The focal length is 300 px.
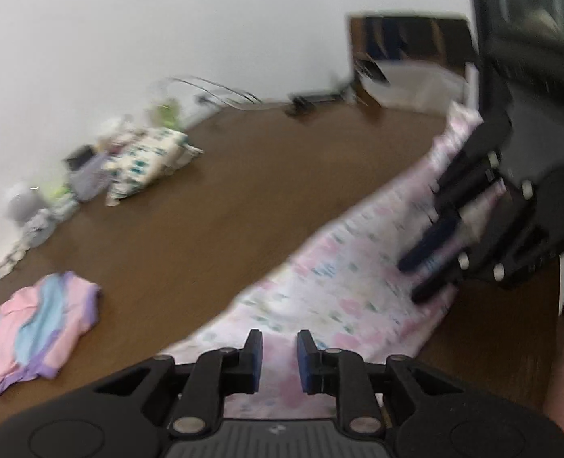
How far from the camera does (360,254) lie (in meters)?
0.227

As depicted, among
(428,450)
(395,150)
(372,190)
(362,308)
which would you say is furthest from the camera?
(395,150)

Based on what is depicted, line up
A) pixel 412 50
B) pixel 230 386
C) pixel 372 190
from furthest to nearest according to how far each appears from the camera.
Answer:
pixel 412 50 → pixel 372 190 → pixel 230 386

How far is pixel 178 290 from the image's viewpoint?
261 millimetres

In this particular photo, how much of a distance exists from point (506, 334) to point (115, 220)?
492 mm

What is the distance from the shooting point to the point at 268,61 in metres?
0.835

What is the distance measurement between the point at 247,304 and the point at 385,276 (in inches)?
4.15

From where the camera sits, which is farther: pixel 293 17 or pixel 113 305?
pixel 293 17

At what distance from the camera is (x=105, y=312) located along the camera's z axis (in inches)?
10.23

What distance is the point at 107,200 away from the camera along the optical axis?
0.469 m

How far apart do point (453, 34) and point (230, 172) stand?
0.762 m

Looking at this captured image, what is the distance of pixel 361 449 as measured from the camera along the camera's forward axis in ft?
0.142

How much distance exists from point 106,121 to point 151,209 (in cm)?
34.1

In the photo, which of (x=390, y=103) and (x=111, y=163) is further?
(x=390, y=103)

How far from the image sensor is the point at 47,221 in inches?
17.97

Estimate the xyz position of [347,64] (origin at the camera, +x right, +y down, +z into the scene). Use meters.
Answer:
(0.291, -0.732, 1.138)

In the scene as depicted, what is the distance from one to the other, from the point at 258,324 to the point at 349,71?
1.273 metres

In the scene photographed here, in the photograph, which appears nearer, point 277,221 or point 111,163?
point 277,221

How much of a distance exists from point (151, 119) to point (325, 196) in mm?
511

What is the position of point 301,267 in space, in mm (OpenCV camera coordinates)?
(15, 30, 225)

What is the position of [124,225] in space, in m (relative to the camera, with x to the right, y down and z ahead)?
(-0.224, -0.009, 0.380)

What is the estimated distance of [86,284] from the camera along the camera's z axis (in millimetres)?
291

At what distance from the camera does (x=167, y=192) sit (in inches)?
16.44
